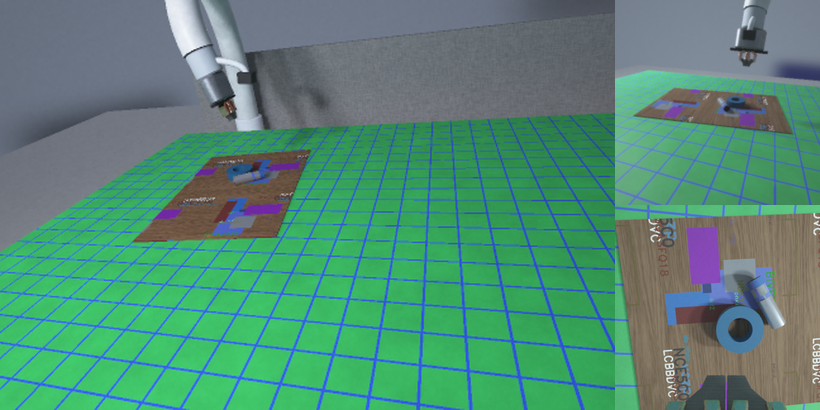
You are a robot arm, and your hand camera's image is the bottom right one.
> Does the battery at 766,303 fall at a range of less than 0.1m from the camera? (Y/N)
N
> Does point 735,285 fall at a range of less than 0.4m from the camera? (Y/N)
Y
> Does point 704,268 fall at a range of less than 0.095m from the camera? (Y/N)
N
